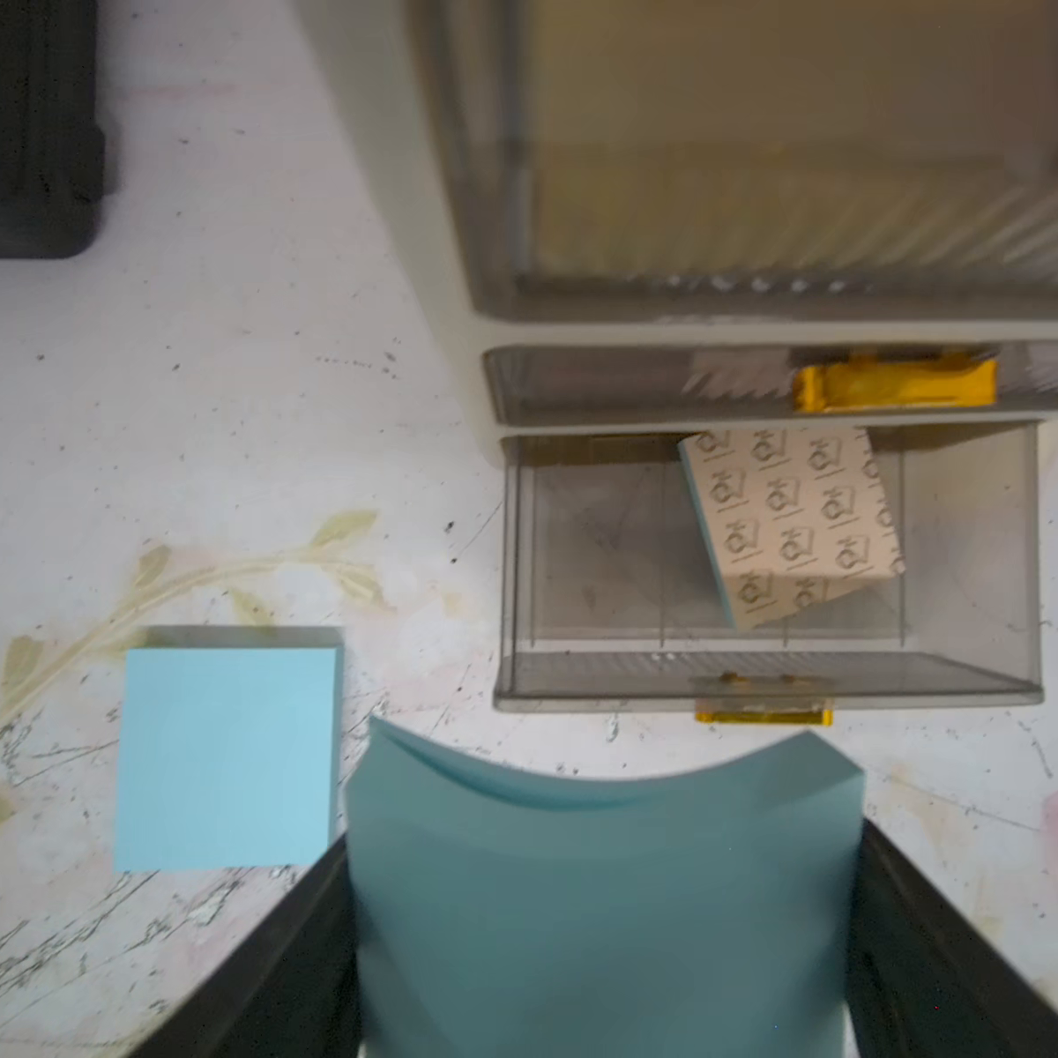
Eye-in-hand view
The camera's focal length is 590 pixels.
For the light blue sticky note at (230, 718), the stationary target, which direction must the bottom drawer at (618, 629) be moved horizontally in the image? left
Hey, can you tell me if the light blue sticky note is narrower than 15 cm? yes
